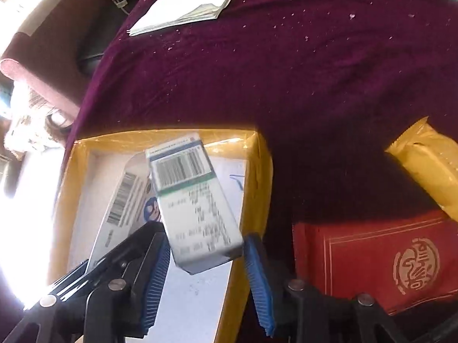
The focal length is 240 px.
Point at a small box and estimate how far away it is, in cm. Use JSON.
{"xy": [194, 205], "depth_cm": 12.1}
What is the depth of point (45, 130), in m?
1.270
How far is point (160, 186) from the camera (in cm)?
13.0
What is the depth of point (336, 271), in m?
0.116
